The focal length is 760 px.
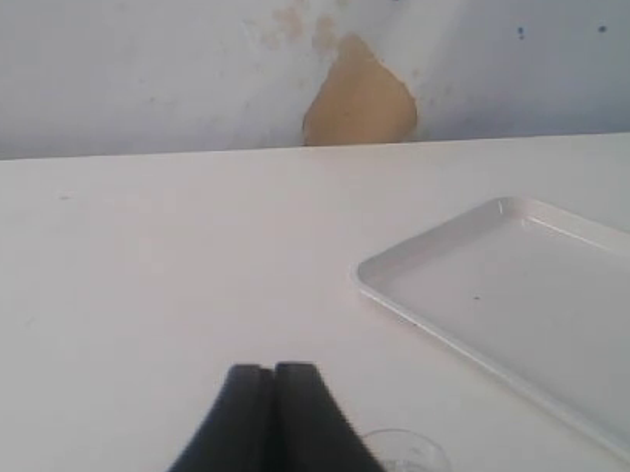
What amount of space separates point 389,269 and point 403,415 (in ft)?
0.465

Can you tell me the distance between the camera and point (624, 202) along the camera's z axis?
599 millimetres

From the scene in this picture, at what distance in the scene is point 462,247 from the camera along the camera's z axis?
0.547m

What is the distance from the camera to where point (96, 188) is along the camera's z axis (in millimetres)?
658

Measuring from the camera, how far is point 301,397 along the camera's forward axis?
0.103 meters

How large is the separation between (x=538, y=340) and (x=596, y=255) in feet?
0.370

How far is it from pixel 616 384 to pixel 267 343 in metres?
0.188

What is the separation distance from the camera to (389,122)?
746 mm

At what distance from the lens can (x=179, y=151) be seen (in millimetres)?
761

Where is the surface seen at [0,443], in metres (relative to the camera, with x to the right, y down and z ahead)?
(-0.159, 0.105, 0.382)

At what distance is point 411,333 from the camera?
45.4 cm

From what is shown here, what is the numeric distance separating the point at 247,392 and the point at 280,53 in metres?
0.641

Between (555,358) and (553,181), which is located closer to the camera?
(555,358)

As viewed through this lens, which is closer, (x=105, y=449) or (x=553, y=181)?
(x=105, y=449)

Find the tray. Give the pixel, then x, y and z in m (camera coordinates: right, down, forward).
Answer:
(555, 316), at (0.142, 0.048, 0.470)

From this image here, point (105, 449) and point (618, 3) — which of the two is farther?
point (618, 3)

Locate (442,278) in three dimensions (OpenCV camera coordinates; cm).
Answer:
(8.4, 2.8, 51.2)

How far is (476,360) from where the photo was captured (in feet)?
1.384
